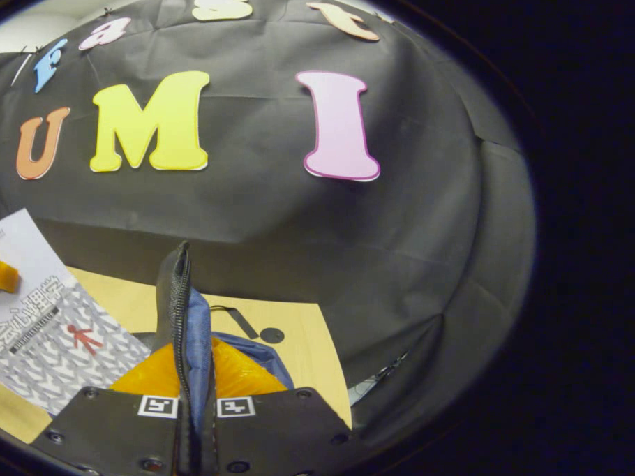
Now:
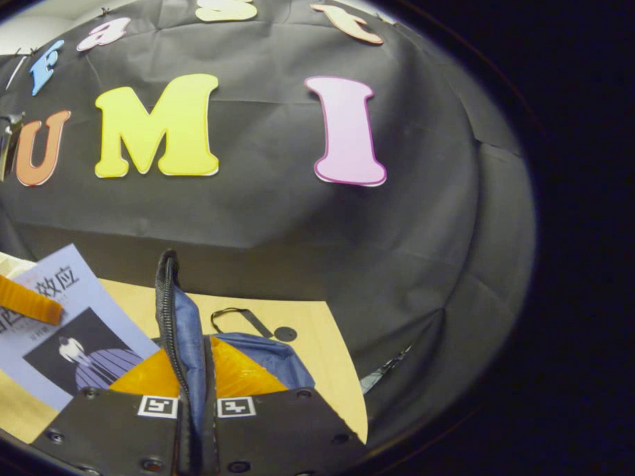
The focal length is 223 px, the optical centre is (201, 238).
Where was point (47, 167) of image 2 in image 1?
[45, 161]
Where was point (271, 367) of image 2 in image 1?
hidden
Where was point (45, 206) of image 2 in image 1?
[41, 200]
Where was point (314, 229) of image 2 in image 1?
[304, 225]
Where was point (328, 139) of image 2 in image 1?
[318, 133]
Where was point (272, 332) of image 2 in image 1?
[258, 333]
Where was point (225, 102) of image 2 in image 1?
[216, 97]
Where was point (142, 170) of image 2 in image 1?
[134, 164]
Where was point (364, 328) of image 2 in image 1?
[357, 332]
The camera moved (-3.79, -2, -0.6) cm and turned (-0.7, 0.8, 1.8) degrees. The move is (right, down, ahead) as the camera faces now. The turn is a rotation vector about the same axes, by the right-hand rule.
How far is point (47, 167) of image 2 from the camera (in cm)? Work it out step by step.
Match in image 1: (45, 161)
Lens distortion: too large to triangulate
Depth by eye ≈ 58.7 cm
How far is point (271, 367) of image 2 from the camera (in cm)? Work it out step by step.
Match in image 1: hidden, so can't triangulate
Depth by eye ≈ 27.3 cm
